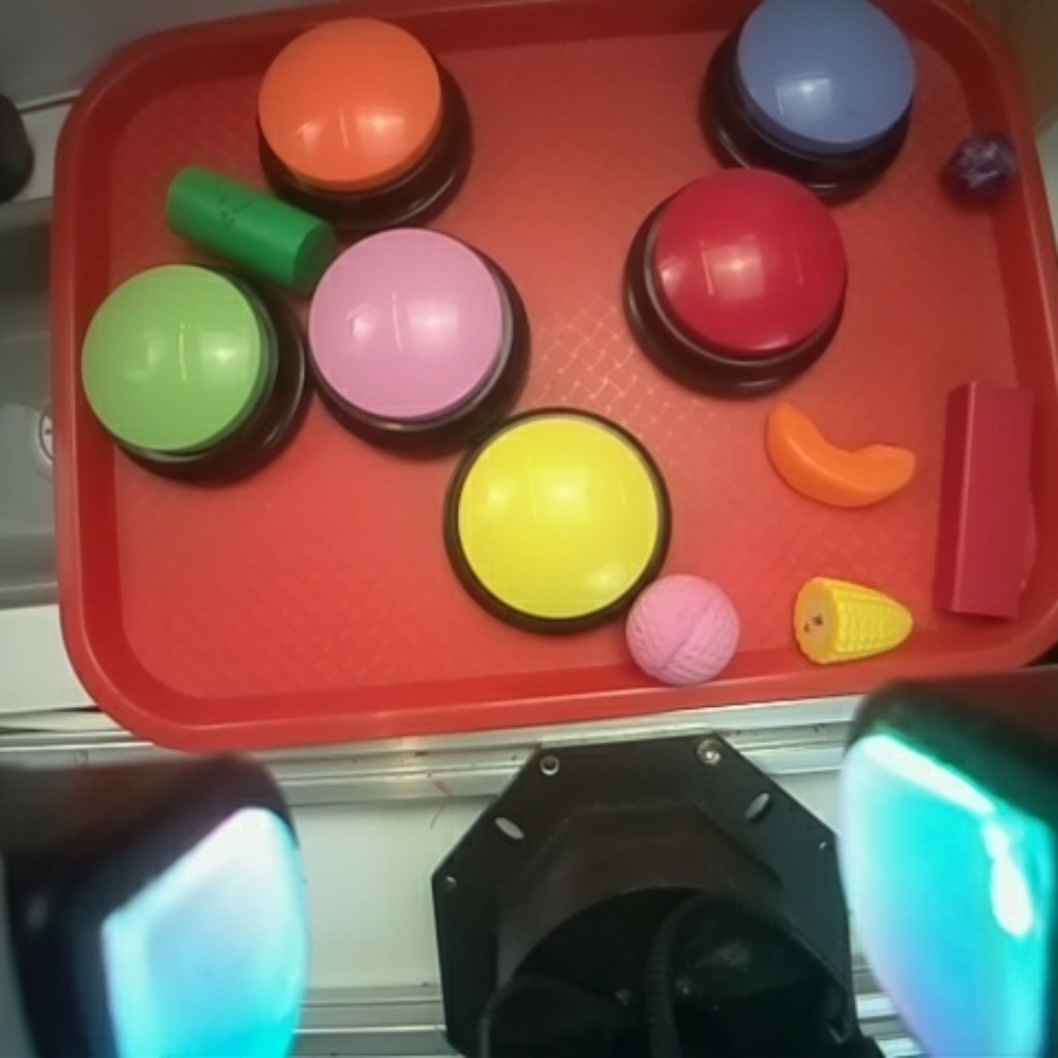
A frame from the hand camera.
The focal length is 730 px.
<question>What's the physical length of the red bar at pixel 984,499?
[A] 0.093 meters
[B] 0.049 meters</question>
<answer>[A] 0.093 meters</answer>
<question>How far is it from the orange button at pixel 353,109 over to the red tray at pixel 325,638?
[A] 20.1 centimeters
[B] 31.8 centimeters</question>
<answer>[A] 20.1 centimeters</answer>
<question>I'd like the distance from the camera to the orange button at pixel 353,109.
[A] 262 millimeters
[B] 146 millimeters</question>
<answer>[A] 262 millimeters</answer>
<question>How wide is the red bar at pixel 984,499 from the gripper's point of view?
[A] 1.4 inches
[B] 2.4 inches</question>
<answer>[A] 1.4 inches</answer>
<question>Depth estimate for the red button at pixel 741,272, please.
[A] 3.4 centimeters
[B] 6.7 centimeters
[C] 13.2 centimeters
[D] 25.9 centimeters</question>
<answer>[D] 25.9 centimeters</answer>
